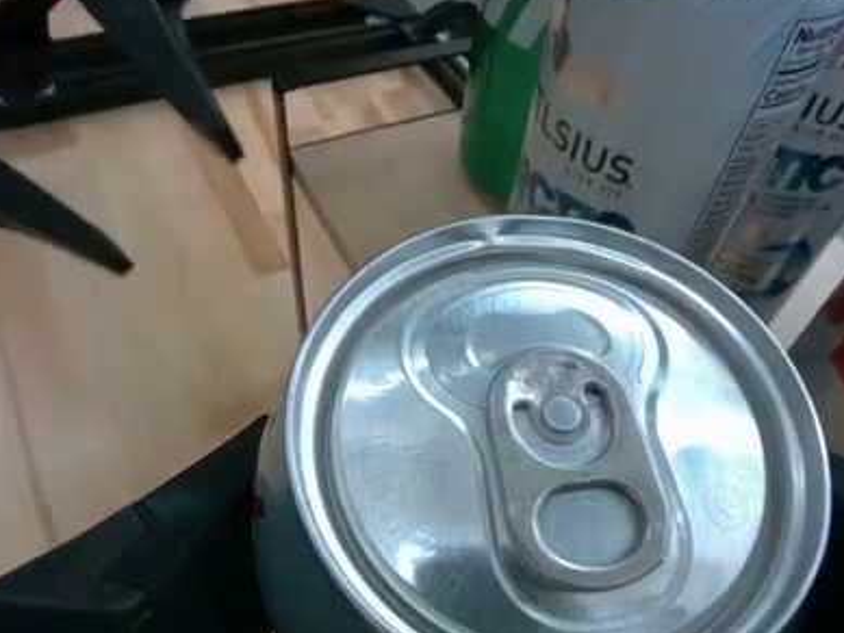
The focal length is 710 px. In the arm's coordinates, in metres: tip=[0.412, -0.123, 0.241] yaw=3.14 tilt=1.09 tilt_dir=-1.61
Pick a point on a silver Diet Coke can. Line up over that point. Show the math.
Silver Diet Coke can: at (539, 460)
Going straight down, the gripper lands at: (532, 453)
Error right in the picture ≈ -0.006 m
Error up in the picture ≈ -0.024 m
Picture right, in the arm's axes = (cos(yaw), sin(yaw)) = (cos(3.14), sin(3.14)) = (-1.000, 0.002)
Picture up, in the arm's axes = (-sin(yaw), cos(yaw)) = (-0.002, -1.000)
Move = error right × picture right + error up × picture up = -0.006 × (-1.000, 0.002) + (-0.024) × (-0.002, -1.000) = (0.006, 0.024) m
Goal = tip + move = (0.412, -0.123) + (0.006, 0.024) = (0.418, -0.099) m
Length of the move = √(0.006² + 0.024²) = 0.025 m
Lined up to begin with (within 0.02 m)? 0.025 ≥ 0.02, so no
